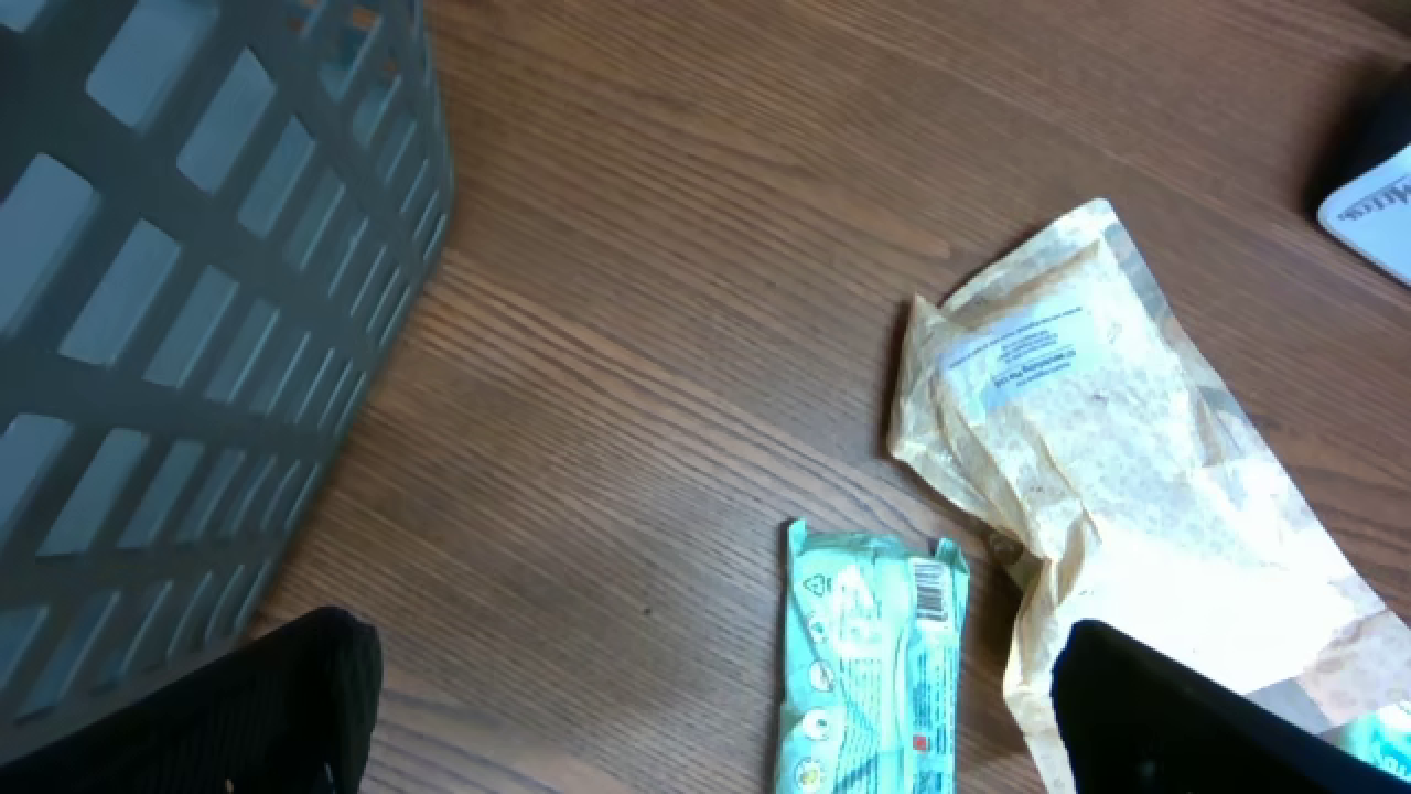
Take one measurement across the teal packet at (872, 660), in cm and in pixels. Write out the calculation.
Real size ≈ 7.0 cm
Edges: (786, 657), (960, 665)
Size in pixels = √((960 - 786)² + (665 - 657)²) = 174 px
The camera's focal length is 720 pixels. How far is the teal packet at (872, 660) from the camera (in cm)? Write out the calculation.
Depth = focal length × real size / size in pixels = 720 × 7.0 / 174 = 29.0 cm
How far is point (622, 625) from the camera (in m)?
0.30
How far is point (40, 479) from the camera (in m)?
0.13
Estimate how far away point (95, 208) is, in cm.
11.4
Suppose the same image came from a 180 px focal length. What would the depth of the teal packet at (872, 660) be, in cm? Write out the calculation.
Depth = focal length × real size / size in pixels = 180 × 7.0 / 174 = 7.2 cm
